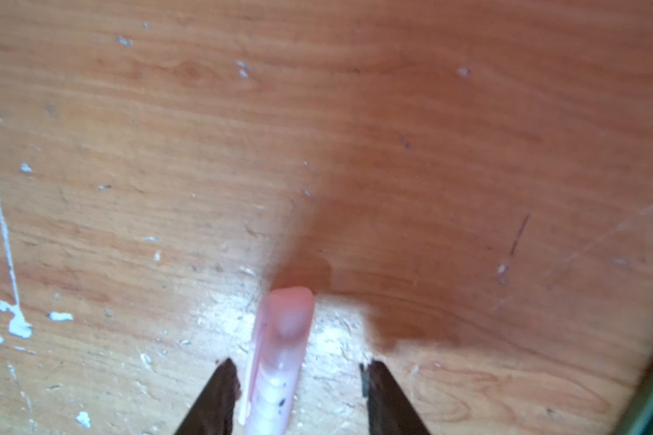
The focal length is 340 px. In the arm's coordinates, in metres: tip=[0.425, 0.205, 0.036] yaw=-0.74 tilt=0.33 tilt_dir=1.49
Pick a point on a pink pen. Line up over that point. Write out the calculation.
Pink pen: at (283, 319)
Going straight down, the gripper lands at: (299, 371)
Gap right in the picture ≈ -0.005 m
Gap up in the picture ≈ 0.014 m
Picture right, in the arm's axes = (cos(yaw), sin(yaw)) = (cos(-0.74), sin(-0.74)) = (0.738, -0.674)
Picture up, in the arm's axes = (-sin(yaw), cos(yaw)) = (0.674, 0.738)
Move = gap right × picture right + gap up × picture up = -0.005 × (0.738, -0.674) + 0.014 × (0.674, 0.738) = (0.006, 0.014) m
Goal = tip + move = (0.425, 0.205) + (0.006, 0.014) = (0.431, 0.219) m
Length of the move = √(0.006² + 0.014²) = 0.015 m
Lined up before moving (within 0.02 m)? 0.015 < 0.02, so yes
